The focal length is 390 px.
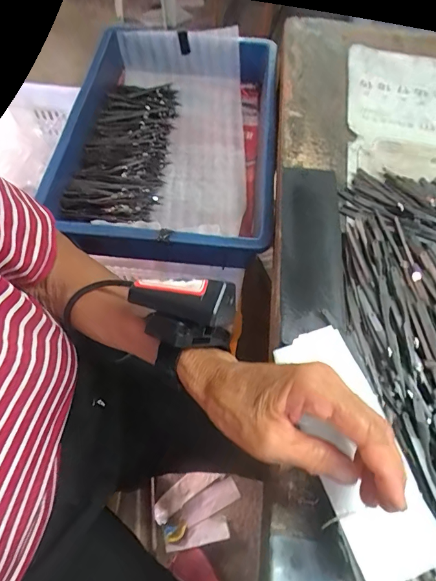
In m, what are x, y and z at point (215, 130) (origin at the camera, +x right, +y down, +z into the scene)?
(-0.004, -0.258, 0.624)

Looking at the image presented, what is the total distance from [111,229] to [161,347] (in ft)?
0.773

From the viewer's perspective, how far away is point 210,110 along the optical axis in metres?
0.643

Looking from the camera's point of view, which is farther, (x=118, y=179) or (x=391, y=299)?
(x=118, y=179)

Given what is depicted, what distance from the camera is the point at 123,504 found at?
477 mm

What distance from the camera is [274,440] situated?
207mm

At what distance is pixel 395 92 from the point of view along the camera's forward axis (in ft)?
1.622

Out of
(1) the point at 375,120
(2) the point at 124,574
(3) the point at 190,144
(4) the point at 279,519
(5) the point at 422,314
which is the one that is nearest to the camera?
(4) the point at 279,519

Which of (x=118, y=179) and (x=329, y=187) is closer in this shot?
(x=329, y=187)

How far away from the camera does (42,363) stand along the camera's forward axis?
28.9 centimetres

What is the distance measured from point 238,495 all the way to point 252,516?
0.051 meters

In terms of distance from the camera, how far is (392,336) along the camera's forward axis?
331mm

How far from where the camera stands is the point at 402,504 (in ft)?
0.643

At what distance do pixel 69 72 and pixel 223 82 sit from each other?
843 millimetres

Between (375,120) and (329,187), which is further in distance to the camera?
(375,120)

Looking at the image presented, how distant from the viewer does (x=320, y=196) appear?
40.3 centimetres

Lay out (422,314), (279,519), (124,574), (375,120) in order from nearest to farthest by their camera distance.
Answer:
(279,519), (422,314), (124,574), (375,120)

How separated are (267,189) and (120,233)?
18.3cm

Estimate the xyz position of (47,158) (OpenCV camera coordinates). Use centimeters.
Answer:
(-31.6, -24.4, 71.6)

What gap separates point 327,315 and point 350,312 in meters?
0.023

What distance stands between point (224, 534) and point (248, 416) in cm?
72.1

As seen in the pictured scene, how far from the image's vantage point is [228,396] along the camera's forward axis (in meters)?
0.227

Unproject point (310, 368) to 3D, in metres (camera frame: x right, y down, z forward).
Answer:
(0.051, 0.043, 0.215)
